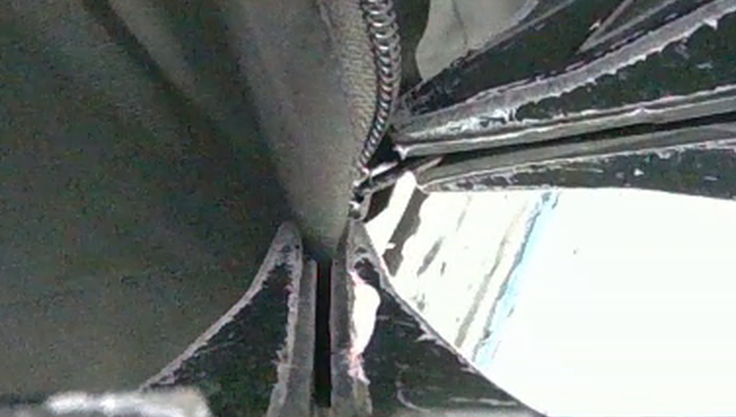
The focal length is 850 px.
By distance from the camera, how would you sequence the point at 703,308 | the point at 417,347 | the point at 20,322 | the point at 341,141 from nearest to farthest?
1. the point at 417,347
2. the point at 341,141
3. the point at 20,322
4. the point at 703,308

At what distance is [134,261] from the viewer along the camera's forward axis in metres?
0.182

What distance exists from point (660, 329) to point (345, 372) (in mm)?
375

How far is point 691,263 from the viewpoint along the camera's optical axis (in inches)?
17.83

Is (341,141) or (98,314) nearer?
(341,141)

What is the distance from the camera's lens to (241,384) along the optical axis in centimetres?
8.2

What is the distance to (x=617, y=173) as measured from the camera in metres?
0.124

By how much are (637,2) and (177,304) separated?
121mm

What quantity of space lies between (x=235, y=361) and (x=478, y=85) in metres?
0.069

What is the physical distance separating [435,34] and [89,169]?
146 mm

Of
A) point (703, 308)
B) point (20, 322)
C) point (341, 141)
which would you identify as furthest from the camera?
point (703, 308)

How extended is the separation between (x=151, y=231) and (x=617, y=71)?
0.108m

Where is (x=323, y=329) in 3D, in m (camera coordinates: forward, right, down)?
(0.109, -0.006, 0.015)

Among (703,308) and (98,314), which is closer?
(98,314)

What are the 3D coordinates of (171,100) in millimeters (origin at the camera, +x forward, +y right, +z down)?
(171, -40, -22)

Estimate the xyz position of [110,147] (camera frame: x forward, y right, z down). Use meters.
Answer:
(0.169, -0.052, -0.012)

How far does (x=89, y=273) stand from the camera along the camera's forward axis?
175mm

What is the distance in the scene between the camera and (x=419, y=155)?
0.144m

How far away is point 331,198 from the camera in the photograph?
0.128 m

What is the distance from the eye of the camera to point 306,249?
130mm

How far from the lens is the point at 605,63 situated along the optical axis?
4.50 inches

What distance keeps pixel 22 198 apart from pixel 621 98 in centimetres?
11.2

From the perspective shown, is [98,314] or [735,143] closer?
[735,143]
